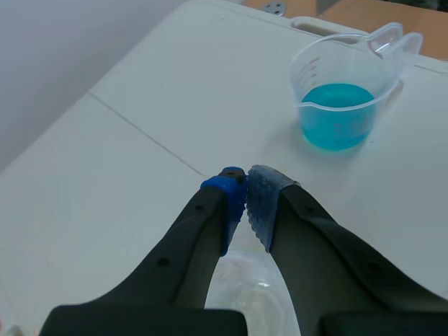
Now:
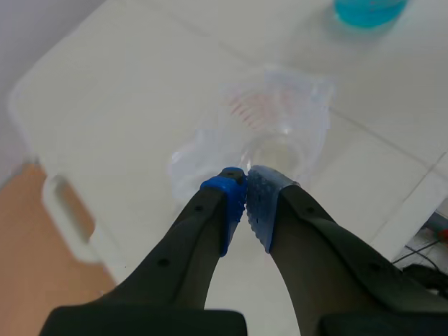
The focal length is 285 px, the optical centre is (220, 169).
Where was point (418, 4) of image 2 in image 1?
[382, 126]
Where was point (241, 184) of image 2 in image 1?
on the gripper
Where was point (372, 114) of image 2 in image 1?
hidden
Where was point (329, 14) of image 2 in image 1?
[297, 131]
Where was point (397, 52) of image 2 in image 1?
[367, 179]
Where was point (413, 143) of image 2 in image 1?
hidden
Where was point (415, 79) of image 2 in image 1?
[387, 213]
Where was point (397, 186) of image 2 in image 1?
out of view
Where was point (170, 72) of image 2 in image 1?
[137, 190]
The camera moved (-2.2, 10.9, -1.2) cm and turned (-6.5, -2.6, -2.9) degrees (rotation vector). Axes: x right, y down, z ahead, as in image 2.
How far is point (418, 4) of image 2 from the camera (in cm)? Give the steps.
In image 1: (382, 126)
Lens distortion: small
With the camera's turn undone = (382, 126) rotated by (6.5, 2.6, 2.9) degrees = (406, 100)
Disparity in y = 100 − 4 = 96 px
Pixels from centre = 100 − 169 = -69 px
Depth = (focal length × move down − pixels from centre × move ahead) ÷ disparity = (285 × 10.9 − (-69) × (-1.2)) ÷ 96 = (3106.5 − 82.8) ÷ 96 = 3023.7 ÷ 96 = 31.5 cm
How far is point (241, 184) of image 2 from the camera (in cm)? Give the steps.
In image 1: it moves with the camera, so can't triangulate
Depth ≈ 11.5 cm
